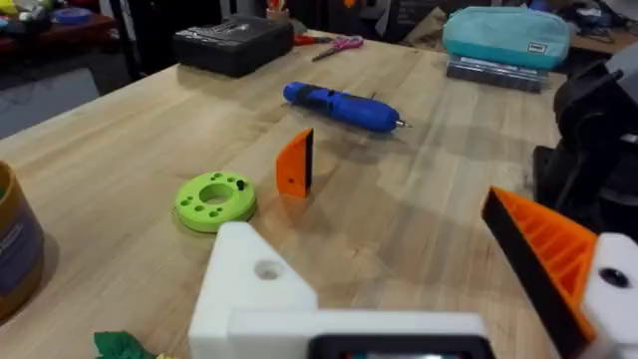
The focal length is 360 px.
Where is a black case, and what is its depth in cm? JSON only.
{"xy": [234, 42], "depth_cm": 71.7}
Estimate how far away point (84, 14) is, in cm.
135.2
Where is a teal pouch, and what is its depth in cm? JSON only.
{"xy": [503, 36], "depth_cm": 71.7}
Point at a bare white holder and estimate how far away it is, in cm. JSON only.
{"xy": [258, 289], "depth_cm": 12.1}
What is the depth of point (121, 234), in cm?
38.3
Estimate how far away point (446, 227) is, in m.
0.41
